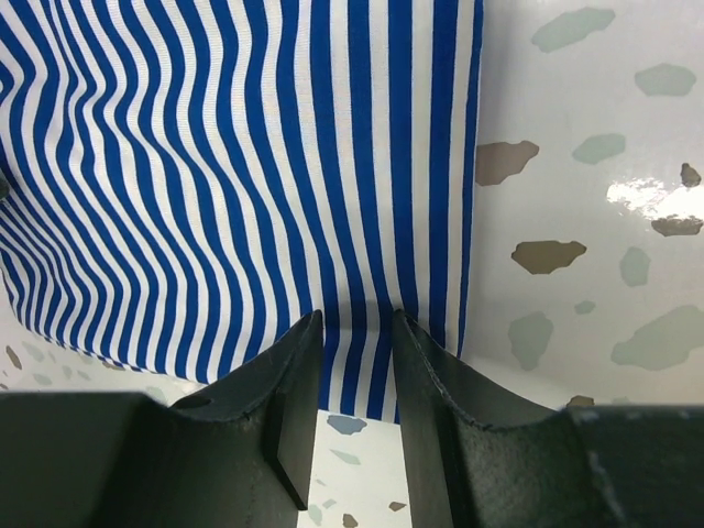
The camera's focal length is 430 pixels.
Operator: What is the current distance between the fingertips and the striped cloth near (231, 167)? Report lengths in centimetres. Reply in plain English.
Robot: Around 6.6 cm, I'd say.
